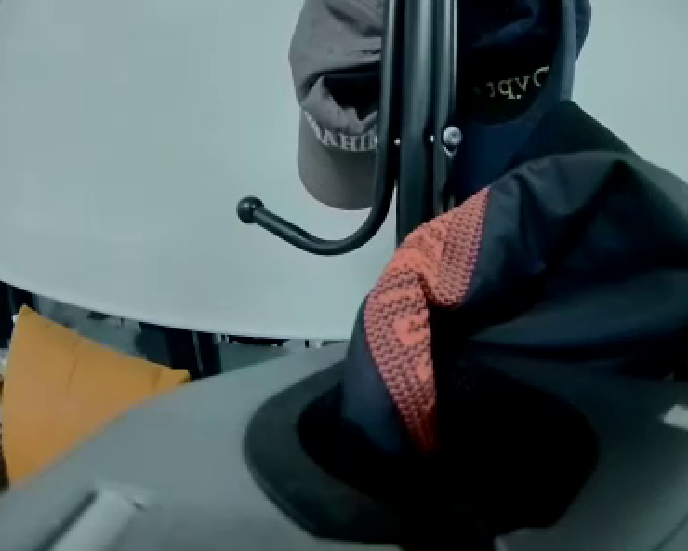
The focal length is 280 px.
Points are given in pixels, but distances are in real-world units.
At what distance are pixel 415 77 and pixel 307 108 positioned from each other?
8.0 cm

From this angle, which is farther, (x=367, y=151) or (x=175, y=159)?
(x=175, y=159)

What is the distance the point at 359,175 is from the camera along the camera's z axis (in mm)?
238

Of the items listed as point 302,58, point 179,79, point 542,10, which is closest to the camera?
point 542,10

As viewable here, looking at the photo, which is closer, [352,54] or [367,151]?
[352,54]

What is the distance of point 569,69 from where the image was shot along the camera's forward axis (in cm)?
8.4

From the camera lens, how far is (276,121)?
1.592ft

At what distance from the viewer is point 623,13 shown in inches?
12.35

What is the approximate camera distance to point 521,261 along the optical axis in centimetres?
8.2

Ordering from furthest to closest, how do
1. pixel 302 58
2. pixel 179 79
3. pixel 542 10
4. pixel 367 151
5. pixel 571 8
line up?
pixel 179 79, pixel 367 151, pixel 302 58, pixel 542 10, pixel 571 8

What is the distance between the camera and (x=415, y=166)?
0.141 meters

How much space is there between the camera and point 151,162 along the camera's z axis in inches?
20.52

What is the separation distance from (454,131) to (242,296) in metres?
0.553

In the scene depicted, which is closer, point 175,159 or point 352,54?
point 352,54

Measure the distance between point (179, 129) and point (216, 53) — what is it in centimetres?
17.1

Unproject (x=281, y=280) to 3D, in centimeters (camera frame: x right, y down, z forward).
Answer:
(-12.4, 1.1, 57.9)

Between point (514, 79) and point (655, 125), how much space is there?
0.857 meters

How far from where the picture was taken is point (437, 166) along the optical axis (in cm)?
13.2

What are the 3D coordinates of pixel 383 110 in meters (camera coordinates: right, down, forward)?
(0.021, -0.098, 0.148)

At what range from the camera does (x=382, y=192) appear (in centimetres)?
16.6

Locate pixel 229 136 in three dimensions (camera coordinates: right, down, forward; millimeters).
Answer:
(-233, -253, 498)

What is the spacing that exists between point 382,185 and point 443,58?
0.083 metres

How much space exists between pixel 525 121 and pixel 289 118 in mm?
457
